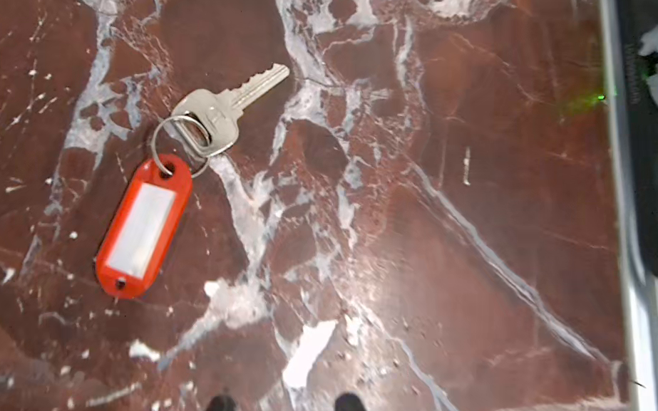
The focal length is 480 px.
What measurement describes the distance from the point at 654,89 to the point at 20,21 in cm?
29.8

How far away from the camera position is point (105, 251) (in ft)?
0.527

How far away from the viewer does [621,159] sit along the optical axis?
10.28 inches

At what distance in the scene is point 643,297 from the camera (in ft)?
0.814

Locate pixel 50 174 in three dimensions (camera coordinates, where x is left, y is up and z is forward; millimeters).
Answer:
(98, 11, 160)

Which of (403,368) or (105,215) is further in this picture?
(403,368)

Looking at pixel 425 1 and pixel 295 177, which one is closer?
pixel 295 177

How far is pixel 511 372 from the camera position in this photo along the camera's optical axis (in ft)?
0.703

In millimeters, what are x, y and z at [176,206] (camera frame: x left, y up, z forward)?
(56, 0, 170)

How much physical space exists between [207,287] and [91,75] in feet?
0.283

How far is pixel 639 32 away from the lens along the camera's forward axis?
10.74 inches

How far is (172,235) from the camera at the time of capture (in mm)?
170

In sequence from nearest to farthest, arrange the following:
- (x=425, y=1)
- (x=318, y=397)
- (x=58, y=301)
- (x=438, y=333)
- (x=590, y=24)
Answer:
(x=58, y=301), (x=318, y=397), (x=438, y=333), (x=425, y=1), (x=590, y=24)

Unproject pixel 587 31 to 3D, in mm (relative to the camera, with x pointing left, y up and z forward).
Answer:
(-141, 91, 271)

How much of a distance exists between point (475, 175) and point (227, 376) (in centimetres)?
13.4

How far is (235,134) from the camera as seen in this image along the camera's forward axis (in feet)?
0.609

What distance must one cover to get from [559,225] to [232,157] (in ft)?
0.514

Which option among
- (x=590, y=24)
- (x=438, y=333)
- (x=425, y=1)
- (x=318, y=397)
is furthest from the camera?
(x=590, y=24)

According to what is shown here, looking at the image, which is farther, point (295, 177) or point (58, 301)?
point (295, 177)

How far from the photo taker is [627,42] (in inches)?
10.78

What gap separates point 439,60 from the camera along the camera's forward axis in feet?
0.756

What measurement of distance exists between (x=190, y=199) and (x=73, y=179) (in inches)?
1.64

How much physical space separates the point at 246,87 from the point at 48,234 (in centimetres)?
8.9
